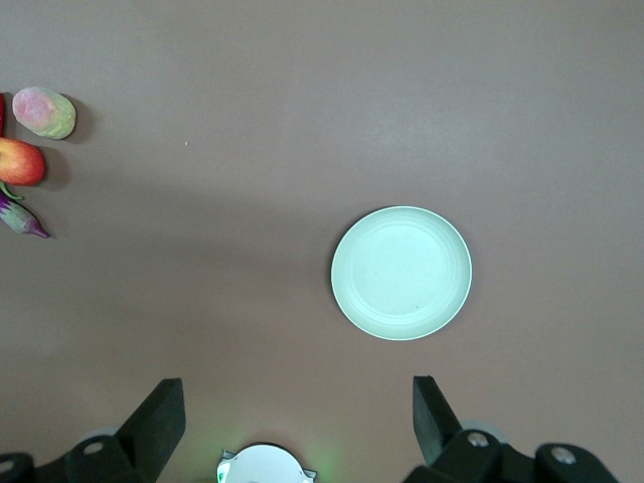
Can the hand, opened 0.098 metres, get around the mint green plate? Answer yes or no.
No
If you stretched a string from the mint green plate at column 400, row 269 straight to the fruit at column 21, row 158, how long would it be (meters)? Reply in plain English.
Around 0.632 metres, point to point.
